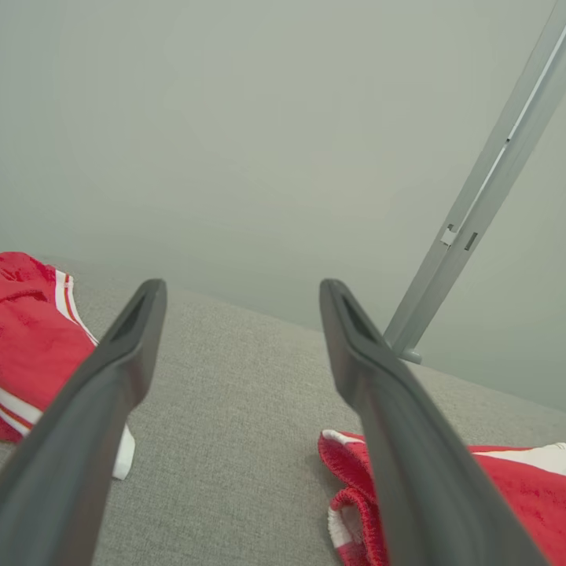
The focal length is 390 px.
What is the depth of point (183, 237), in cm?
74.9
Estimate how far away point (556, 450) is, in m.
0.339
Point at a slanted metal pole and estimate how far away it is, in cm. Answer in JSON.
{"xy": [550, 67], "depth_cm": 58.7}
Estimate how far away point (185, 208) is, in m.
0.726
